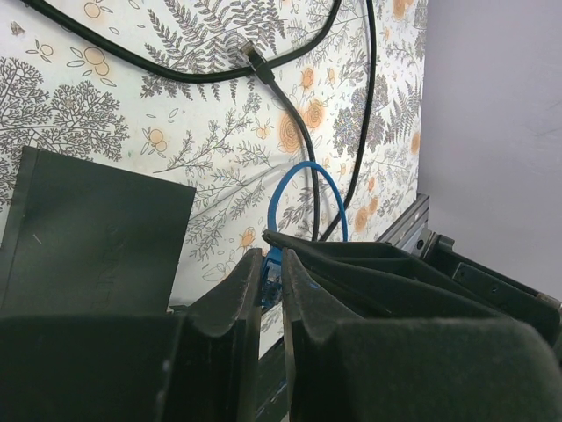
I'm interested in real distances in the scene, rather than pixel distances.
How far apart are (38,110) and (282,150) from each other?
0.210 metres

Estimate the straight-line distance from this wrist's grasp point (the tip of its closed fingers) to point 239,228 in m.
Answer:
0.174

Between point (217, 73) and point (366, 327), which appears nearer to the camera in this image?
point (366, 327)

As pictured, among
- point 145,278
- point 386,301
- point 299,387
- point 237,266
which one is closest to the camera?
point 299,387

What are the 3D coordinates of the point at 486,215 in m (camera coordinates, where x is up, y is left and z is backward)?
(-0.003, -0.418, -0.674)

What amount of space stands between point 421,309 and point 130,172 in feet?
0.561

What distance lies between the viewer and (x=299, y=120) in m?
0.346

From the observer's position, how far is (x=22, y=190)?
0.558 feet

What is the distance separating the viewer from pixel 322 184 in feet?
1.359

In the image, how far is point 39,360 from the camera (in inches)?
1.22

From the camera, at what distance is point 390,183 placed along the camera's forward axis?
571 millimetres

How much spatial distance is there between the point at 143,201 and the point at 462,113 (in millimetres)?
603

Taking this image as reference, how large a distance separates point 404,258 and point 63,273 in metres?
0.186

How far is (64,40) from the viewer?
0.186 meters

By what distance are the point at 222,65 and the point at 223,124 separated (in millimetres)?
45

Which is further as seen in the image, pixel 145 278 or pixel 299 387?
pixel 145 278

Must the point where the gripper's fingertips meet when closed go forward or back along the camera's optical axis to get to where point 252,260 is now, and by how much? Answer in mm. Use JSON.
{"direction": "back", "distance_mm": 26}

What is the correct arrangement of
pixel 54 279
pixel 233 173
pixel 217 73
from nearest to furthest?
pixel 54 279 < pixel 217 73 < pixel 233 173

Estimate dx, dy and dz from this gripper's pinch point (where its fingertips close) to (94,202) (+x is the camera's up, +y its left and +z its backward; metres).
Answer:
(0.024, 0.099, -0.042)

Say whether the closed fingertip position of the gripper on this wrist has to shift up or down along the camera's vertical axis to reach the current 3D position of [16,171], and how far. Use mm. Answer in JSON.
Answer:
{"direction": "up", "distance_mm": 41}

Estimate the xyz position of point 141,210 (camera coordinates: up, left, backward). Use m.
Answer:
(0.002, 0.083, -0.215)

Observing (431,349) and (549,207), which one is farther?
(549,207)

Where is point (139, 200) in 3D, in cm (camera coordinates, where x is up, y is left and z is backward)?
(0.9, 8.3, -21.2)

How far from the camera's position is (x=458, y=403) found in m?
0.029

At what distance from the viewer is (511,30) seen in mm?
521

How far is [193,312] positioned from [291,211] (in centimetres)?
30.3

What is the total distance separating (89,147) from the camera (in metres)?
0.207
